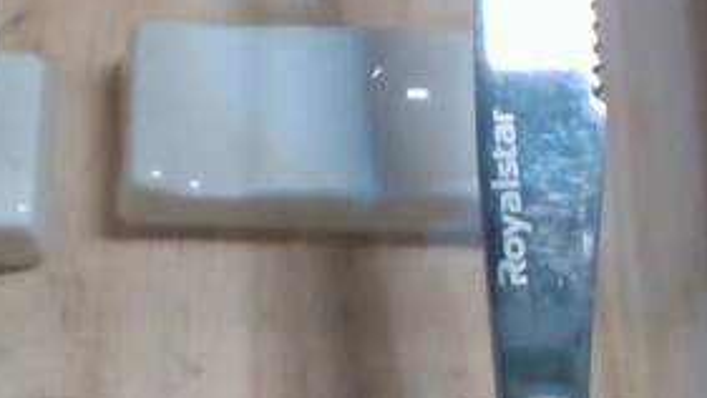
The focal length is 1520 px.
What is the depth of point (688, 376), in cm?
25.4
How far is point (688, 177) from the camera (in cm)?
26.6
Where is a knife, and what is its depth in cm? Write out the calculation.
Pixel: (537, 74)
Edges: (476, 98), (600, 98)
Apparent size = 600 − 476 = 124 px
Actual size ≈ 1.5 cm
Distance = focal length × actual size ÷ apparent size = 1520 × 1.5 ÷ 124 = 18.4 cm
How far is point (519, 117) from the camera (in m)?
0.182
